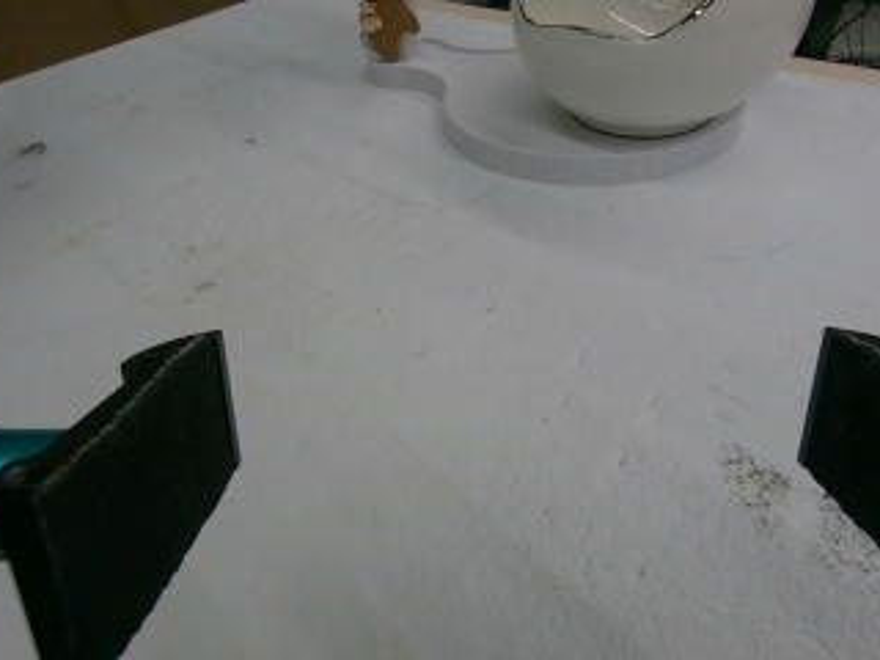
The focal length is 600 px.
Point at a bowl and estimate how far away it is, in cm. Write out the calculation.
Pixel: (644, 64)
Endpoints: (526, 68), (779, 68)
Size in pixels = 779 - 526 = 253 px
Actual size: about 11.2 cm
Depth = focal length * actual size / size in pixels = 600 * 11.2 / 253 = 26.6 cm
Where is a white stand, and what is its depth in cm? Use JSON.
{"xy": [512, 130], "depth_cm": 30.9}
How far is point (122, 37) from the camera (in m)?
1.652
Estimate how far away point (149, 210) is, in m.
0.317
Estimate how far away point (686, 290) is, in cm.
22.8
